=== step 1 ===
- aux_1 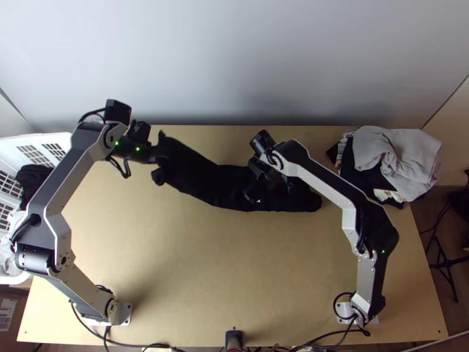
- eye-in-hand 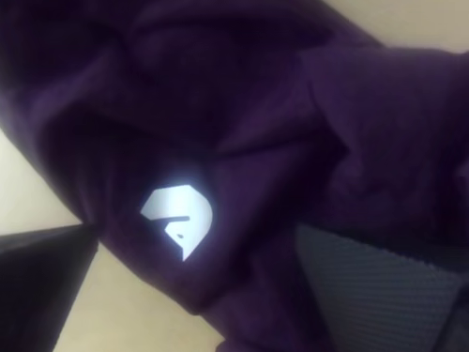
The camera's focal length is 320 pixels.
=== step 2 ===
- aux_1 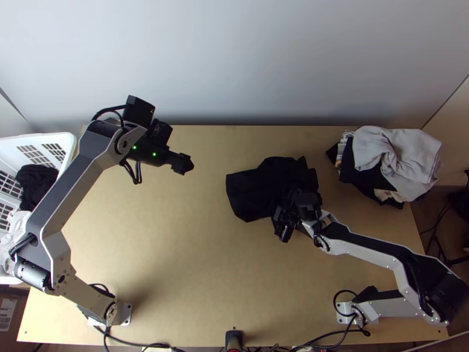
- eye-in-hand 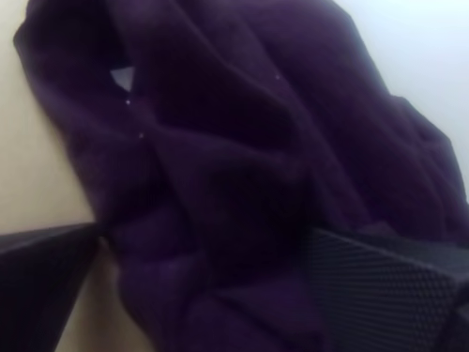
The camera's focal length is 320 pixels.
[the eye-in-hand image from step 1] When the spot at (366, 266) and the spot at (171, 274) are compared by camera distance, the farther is the spot at (171, 274).
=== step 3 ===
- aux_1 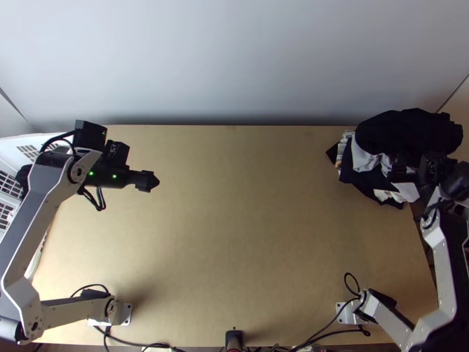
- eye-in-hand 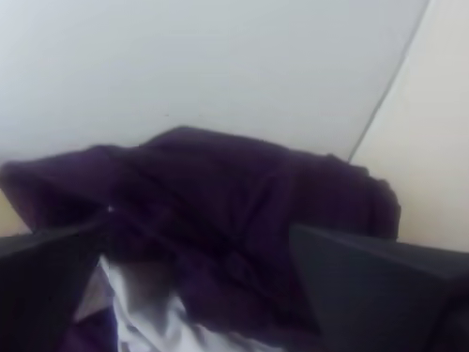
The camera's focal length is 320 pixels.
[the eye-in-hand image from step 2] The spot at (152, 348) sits four inches from the camera.
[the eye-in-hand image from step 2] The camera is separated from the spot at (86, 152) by four inches.
